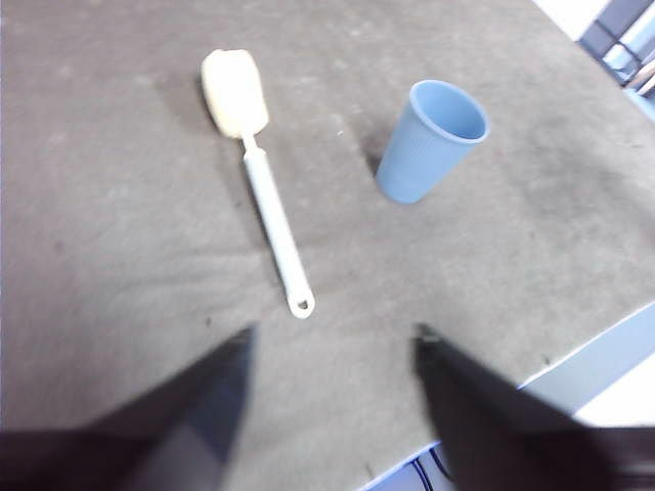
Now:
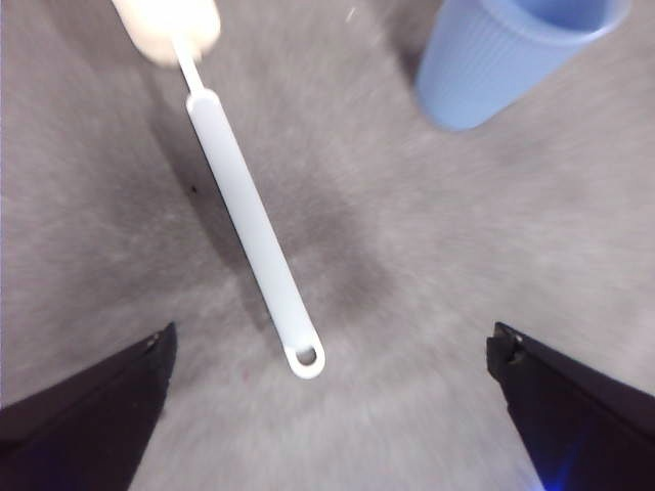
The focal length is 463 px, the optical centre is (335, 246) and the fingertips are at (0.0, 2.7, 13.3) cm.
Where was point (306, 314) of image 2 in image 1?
[305, 279]
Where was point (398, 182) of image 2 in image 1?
[364, 223]
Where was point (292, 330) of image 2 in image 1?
[295, 287]
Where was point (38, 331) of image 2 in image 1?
[137, 262]
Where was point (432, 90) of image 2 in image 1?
[387, 173]
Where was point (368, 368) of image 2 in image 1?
[339, 321]
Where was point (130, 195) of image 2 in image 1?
[200, 201]
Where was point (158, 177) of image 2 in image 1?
[218, 194]
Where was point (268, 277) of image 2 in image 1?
[283, 253]
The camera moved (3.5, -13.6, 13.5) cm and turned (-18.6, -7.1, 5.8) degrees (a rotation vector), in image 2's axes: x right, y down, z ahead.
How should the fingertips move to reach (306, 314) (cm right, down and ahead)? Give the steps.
In image 1: (305, 279)
Lens distortion: small
Without the rotation = (305, 279) rotated by (18.6, 7.1, -5.8) degrees = (359, 126)
Shift in y = 126 - 314 = -188 px
Pixels from centre = 126 - 246 = -120 px
Depth = (focal length × move down - pixels from centre × move ahead) / shift = (463 × (-13.6) - (-120) × 13.5) / (-188) = (-6296.8 - (-1620)) / (-188) = -4676.8 / (-188) = 24.9 cm
Right of the camera = (x - centre x) × depth / focal length = (306 - 335) × 24.9 / 463 = -1.6 cm
Down from the camera = (y - centre y) × depth / focal length = (314 - 246) × 24.9 / 463 = 3.7 cm
Offset = (right, down, depth) - fingertips = (-1.6, 3.7, 24.9) - (0.0, 2.7, 13.3) = (-1.6, 1.0, 11.6) cm
Between the fingers? no
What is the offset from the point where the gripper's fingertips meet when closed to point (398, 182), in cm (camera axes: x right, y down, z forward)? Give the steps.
In image 1: (364, 223)
Lens distortion: small
Without the rotation = (364, 223) rotated by (18.6, 7.1, -5.8) degrees = (416, 56)
Shift in y = 56 - 182 = -126 px
Pixels from centre = 56 - 246 = -190 px
Depth = (focal length × move down - pixels from centre × move ahead) / shift = (463 × (-13.6) - (-190) × 13.5) / (-126) = (-6296.8 - (-2565)) / (-126) = -3731.8 / (-126) = 29.6 cm
Right of the camera = (x - centre x) × depth / focal length = (398 - 335) × 29.6 / 463 = 4.0 cm
Down from the camera = (y - centre y) × depth / focal length = (182 - 246) × 29.6 / 463 = -4.1 cm
Offset = (right, down, depth) - fingertips = (4.0, -4.1, 29.6) - (0.0, 2.7, 13.3) = (4.0, -6.8, 16.3) cm
Between the fingers? no
